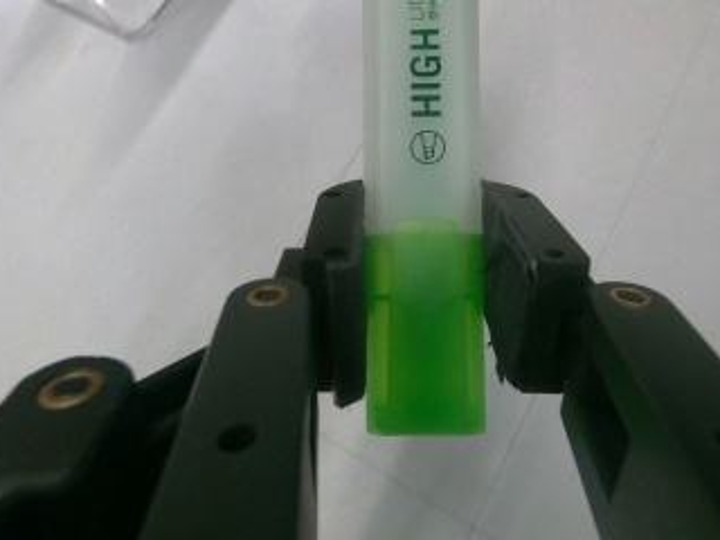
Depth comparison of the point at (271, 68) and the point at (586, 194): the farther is the point at (271, 68).
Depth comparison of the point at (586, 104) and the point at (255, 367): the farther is the point at (586, 104).
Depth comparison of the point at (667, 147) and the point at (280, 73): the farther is the point at (280, 73).
